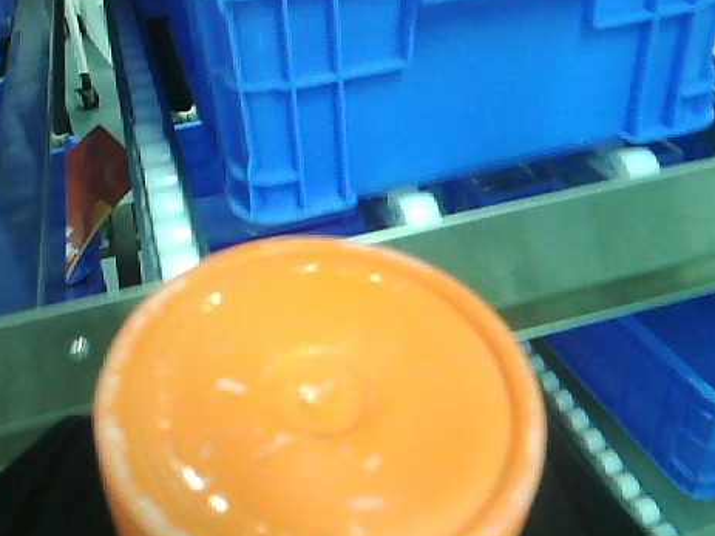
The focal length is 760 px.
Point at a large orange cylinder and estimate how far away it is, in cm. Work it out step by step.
Pixel: (317, 417)
Edge pixels: (96, 444), (545, 444)
Span in pixels = 545 - 96 = 449 px
Physical span: about 4.9 cm
Distance from the camera = focal length * physical span / span in pixels = 760 * 4.9 / 449 = 8.3 cm
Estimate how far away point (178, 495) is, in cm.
7.9
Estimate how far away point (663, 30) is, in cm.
45.8
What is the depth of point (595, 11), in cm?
43.4
